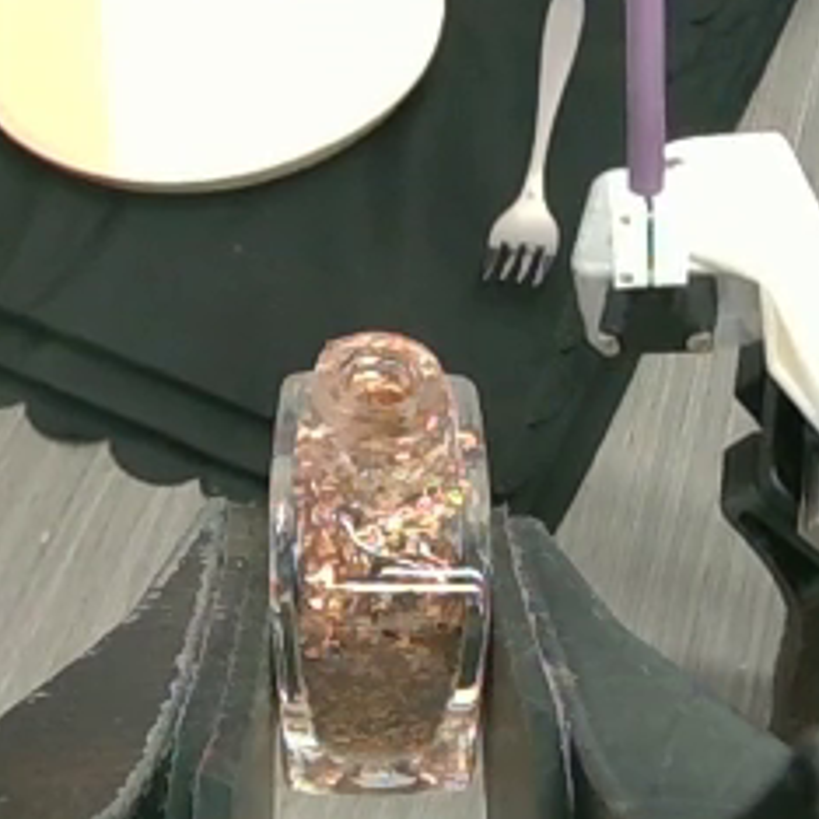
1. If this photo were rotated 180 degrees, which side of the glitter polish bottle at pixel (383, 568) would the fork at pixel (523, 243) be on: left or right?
Left
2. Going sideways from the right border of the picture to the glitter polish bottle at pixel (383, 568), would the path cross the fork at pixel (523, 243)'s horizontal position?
Yes
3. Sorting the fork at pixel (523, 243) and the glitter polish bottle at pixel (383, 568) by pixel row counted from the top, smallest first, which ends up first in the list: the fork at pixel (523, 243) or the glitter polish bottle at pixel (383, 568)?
The fork
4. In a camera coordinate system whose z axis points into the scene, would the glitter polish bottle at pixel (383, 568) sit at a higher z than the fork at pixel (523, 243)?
No
